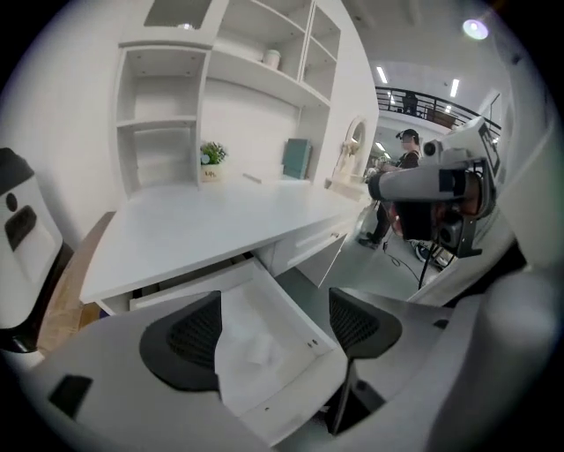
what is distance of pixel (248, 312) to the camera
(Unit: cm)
30.8 cm
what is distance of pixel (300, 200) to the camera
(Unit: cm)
51.4 cm
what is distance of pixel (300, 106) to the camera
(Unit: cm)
70.5 cm
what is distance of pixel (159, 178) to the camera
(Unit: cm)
47.8 cm
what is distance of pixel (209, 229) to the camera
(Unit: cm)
26.6 cm
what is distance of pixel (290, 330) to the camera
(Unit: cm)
27.7 cm
